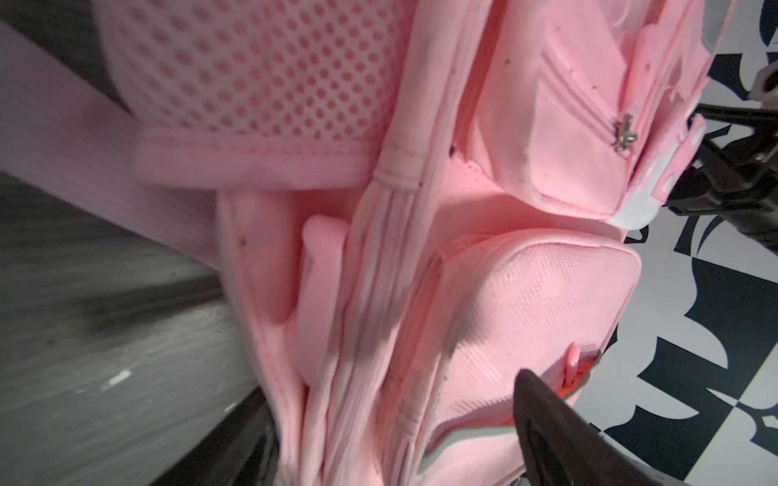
Prompt: Determine the left-right offset of the pink bag at pixel <349, 127> from the fingertips. [m] Reply in plain English.
Response: The side offset from the fingertips to the pink bag at pixel <349, 127> works out to 0.010 m to the left.

Prompt: Gripper-frame vertical error to the pink bag at pixel <349, 127>, in m? Reply in plain English.
Response: In gripper coordinates, the vertical delta from the gripper's pointing axis to the pink bag at pixel <349, 127> is 0.080 m up.

